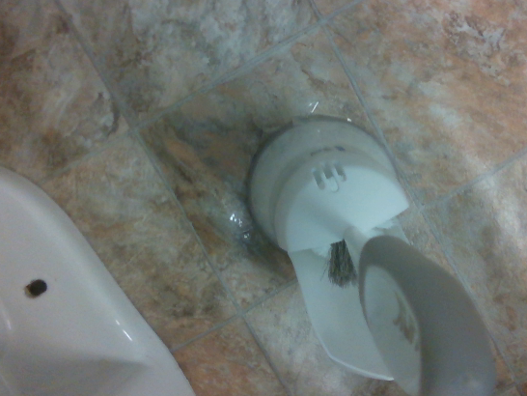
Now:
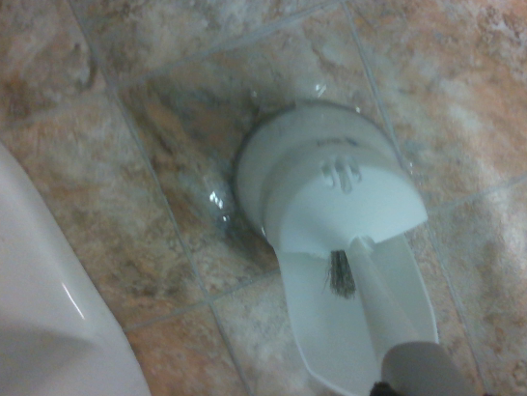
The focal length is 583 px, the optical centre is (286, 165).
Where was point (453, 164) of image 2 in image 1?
[441, 156]
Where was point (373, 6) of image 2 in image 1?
[348, 28]
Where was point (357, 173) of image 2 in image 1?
[342, 173]
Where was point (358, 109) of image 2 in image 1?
[349, 119]
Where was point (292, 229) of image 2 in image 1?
[296, 227]
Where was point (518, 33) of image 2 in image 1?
[481, 31]
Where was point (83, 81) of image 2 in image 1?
[108, 126]
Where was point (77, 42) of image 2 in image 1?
[100, 92]
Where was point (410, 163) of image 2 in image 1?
[403, 163]
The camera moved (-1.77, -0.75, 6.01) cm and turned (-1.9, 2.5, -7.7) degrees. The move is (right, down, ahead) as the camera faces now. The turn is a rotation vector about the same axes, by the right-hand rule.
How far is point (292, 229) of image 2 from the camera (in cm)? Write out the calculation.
In image 1: (296, 227)
Lens distortion: small
Without the rotation = (296, 227) rotated by (1.9, -2.5, 7.7) degrees = (264, 207)
Parallax in x = 264 - 292 = -28 px
Pixels from centre = 264 - 286 = -22 px
Depth = (focal length · move right - pixels from centre · move ahead) / parallax = (583 · (-1.77) - (-22) · 6.01) / (-28) = (-1031.91 - (-132.22)) / (-28) = -899.69 / (-28) = 32.1 cm
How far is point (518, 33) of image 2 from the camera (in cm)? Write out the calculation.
In image 1: (481, 31)
Lens distortion: small
Without the rotation = (481, 31) rotated by (1.9, -2.5, 7.7) degrees = (472, 38)
Parallax in x = 472 - 518 = -46 px
Pixels from centre = 472 - 286 = 186 px
Depth = (focal length · move right - pixels from centre · move ahead) / parallax = (583 · (-1.77) - 186 · 6.01) / (-46) = (-1031.91 - 1117.86) / (-46) = -2149.77 / (-46) = 46.7 cm
